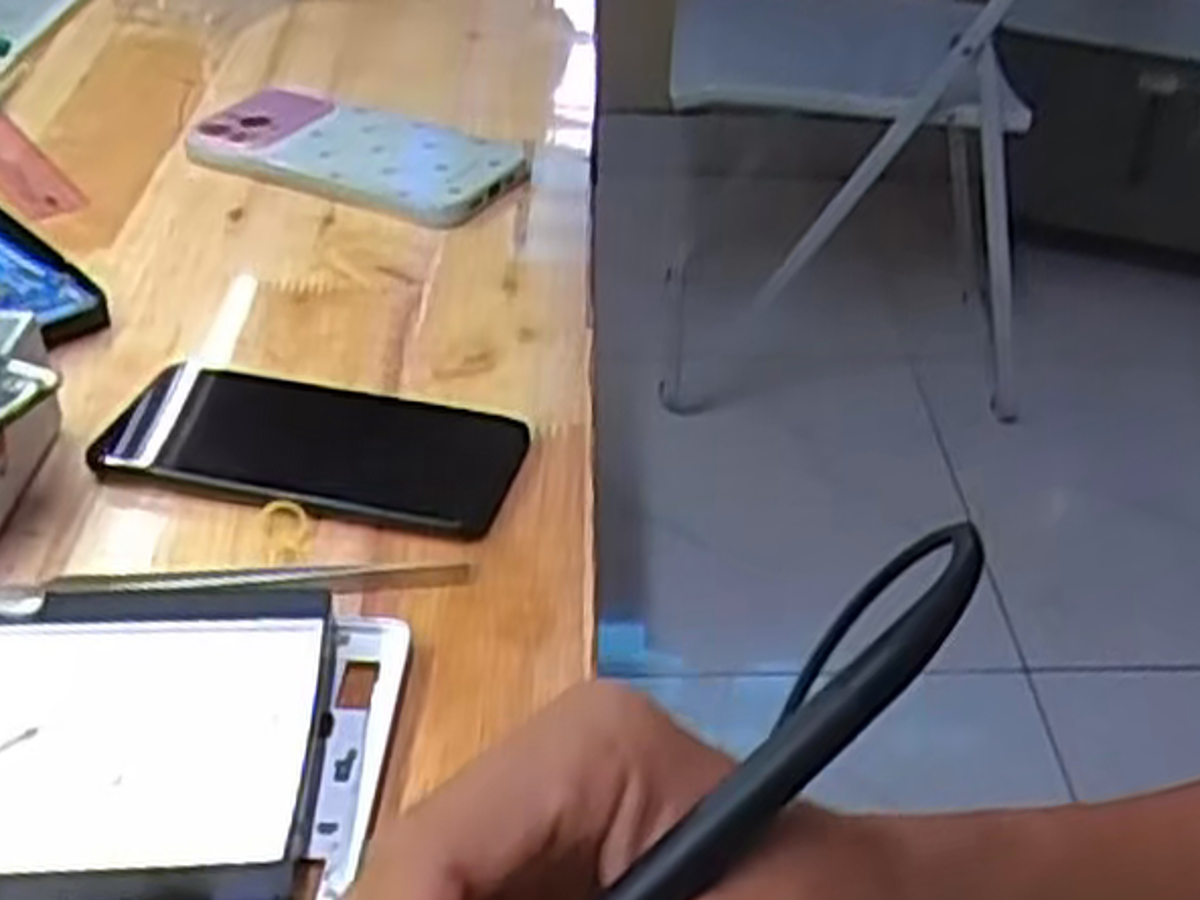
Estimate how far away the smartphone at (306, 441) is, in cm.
51.5
